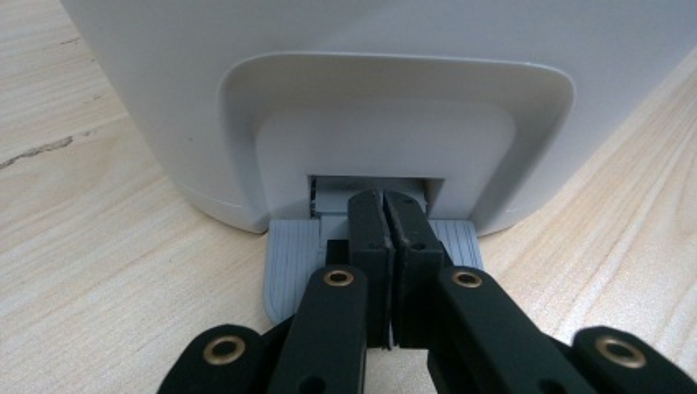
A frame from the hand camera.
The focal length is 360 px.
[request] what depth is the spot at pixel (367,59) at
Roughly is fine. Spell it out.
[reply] sixty-two millimetres
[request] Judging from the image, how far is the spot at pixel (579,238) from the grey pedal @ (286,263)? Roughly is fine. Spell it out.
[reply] one hundred twelve millimetres
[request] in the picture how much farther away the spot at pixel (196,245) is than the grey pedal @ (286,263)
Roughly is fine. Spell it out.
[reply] thirty-one millimetres
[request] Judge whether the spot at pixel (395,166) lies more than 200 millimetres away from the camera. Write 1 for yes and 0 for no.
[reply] 0
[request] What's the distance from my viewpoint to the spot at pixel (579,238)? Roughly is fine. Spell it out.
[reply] one hundred thirty-five millimetres
